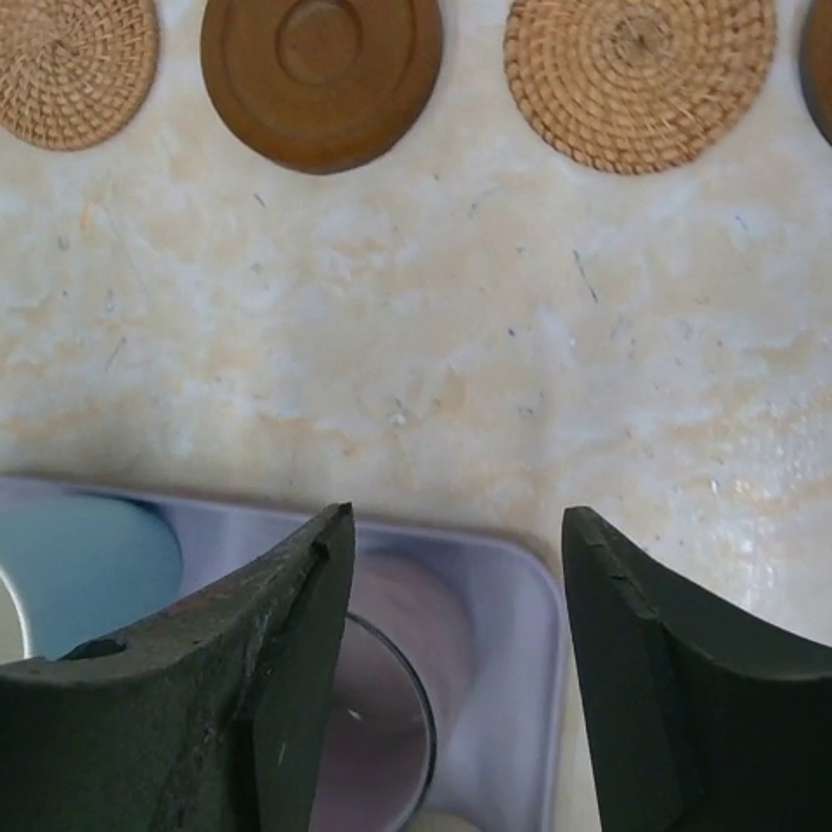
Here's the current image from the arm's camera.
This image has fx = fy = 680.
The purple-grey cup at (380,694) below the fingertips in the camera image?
Yes.
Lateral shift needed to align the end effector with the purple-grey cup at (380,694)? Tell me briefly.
1.5 in to the left, approximately.
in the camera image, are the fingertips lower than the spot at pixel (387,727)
No.
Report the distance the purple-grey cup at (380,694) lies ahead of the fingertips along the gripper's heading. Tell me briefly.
0.9 in or so.
